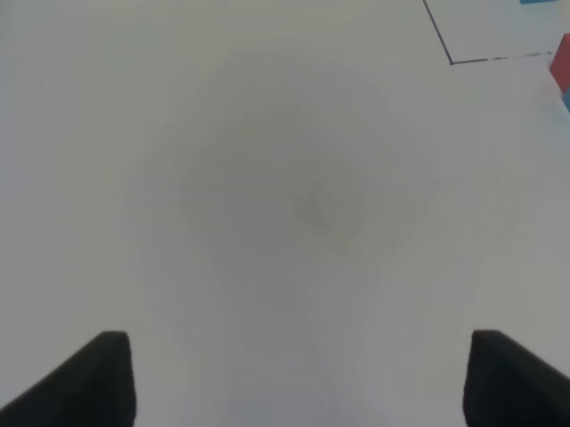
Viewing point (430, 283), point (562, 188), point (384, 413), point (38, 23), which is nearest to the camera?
point (384, 413)

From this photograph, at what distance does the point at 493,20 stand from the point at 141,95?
360mm

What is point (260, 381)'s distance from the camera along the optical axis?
1.146 feet

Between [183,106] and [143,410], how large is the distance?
10.68 inches

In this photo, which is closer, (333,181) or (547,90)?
(333,181)

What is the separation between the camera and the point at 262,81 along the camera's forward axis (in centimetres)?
51.5

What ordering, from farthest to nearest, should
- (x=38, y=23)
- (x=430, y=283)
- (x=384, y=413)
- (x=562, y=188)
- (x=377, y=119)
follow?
(x=38, y=23) > (x=377, y=119) > (x=562, y=188) > (x=430, y=283) > (x=384, y=413)

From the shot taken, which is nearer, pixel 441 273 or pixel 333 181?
pixel 441 273

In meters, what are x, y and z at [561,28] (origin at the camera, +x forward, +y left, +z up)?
(0.546, -0.277, 0.183)

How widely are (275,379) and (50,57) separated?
1.301 feet

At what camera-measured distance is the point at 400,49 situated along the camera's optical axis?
53.5 centimetres

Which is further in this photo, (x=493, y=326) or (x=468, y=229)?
(x=468, y=229)

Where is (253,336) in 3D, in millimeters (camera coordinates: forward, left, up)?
(367, 21, -85)

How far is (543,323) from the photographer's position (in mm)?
366

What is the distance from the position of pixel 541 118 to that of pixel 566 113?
0.077ft

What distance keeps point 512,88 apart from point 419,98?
0.279 feet

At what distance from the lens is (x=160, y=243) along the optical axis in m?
0.412

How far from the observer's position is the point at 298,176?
446mm

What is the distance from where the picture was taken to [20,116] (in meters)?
0.497

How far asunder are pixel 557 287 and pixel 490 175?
0.341 ft

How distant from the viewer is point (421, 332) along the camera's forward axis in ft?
1.198

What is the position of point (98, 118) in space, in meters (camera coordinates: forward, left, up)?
(0.492, 0.167, 0.083)

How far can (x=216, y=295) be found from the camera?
38.5 cm
